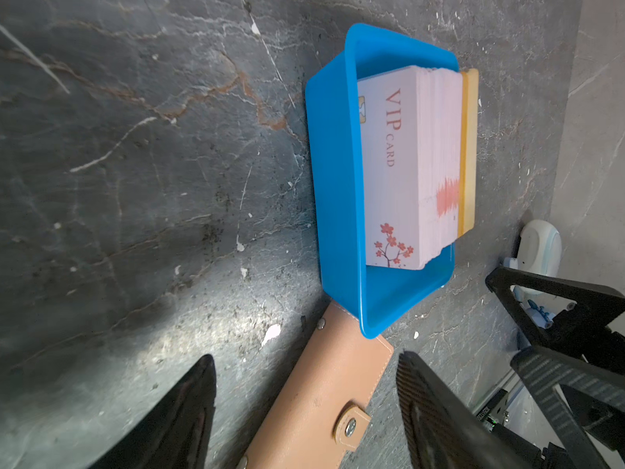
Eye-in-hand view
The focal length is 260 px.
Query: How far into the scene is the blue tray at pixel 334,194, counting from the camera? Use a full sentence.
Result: The distance between the lens and the blue tray at pixel 334,194 is 12.4 cm.
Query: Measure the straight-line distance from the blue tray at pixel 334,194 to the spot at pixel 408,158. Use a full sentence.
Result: The estimated distance from the spot at pixel 408,158 to the blue tray at pixel 334,194 is 3.6 cm.
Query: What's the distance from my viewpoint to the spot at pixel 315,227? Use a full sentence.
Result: Relative to the camera, the spot at pixel 315,227 sits at a depth of 15.3 cm.
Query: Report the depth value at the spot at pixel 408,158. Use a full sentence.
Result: In camera coordinates, the spot at pixel 408,158 has a depth of 11.8 cm.
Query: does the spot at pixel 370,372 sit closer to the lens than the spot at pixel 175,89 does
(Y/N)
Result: N
